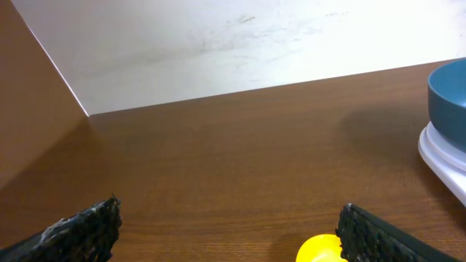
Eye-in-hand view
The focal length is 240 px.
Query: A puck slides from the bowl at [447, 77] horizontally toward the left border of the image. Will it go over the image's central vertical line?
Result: Yes
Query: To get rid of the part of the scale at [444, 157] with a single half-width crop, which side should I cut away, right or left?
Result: Right
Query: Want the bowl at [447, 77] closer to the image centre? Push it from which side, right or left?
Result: Right
